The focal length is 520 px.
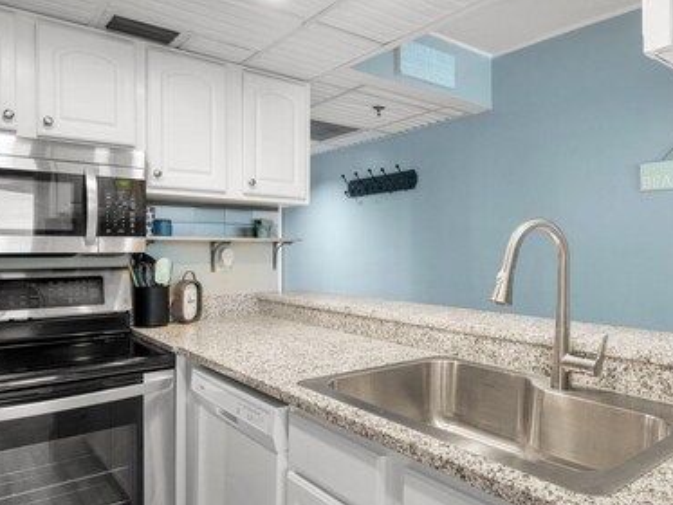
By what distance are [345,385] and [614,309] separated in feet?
6.68

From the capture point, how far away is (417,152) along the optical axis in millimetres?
4076

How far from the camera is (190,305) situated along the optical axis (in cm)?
252

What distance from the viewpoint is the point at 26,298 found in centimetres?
215

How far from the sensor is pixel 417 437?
93 centimetres

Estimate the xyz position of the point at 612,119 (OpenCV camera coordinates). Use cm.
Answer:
(155, -74, 273)

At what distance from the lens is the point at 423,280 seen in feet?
13.2

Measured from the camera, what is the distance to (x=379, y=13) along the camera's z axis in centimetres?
210

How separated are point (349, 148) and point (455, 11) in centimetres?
289

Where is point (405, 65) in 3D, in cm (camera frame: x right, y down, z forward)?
(41, -109, 299)

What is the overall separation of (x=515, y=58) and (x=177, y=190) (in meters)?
2.27

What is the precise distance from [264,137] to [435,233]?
1714mm

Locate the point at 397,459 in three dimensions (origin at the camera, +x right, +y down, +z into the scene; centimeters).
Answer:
(12, 40, 100)

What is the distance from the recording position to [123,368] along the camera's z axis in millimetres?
1822

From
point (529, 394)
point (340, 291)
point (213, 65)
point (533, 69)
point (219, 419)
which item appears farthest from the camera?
point (340, 291)

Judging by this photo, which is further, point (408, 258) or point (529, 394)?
point (408, 258)

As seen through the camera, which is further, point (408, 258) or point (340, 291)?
point (340, 291)

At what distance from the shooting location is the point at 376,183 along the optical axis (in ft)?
14.4

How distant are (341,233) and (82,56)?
10.0 ft

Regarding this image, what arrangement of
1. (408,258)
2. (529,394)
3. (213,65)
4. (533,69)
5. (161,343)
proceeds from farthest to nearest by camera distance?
1. (408,258)
2. (533,69)
3. (213,65)
4. (161,343)
5. (529,394)

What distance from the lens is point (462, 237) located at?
3667 millimetres

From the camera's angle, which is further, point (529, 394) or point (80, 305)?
point (80, 305)

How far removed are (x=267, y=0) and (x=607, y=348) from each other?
5.63 ft
